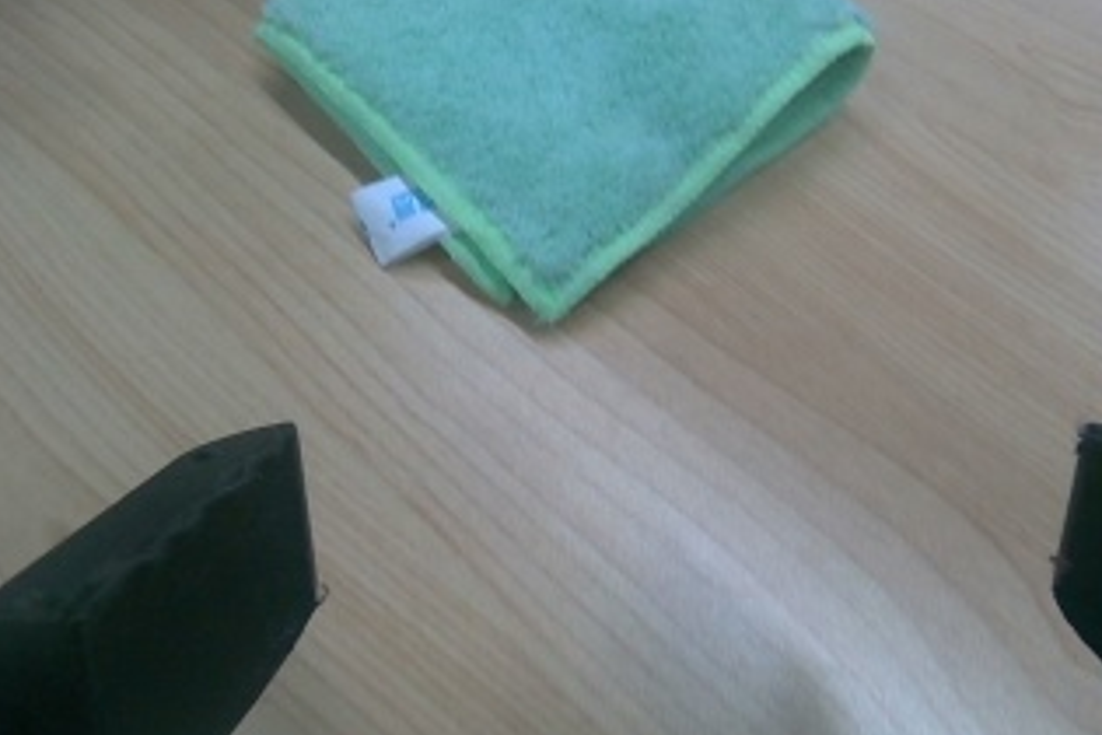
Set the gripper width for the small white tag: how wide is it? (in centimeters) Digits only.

1.9

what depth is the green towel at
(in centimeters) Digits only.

19.6

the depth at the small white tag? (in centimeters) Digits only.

18.9

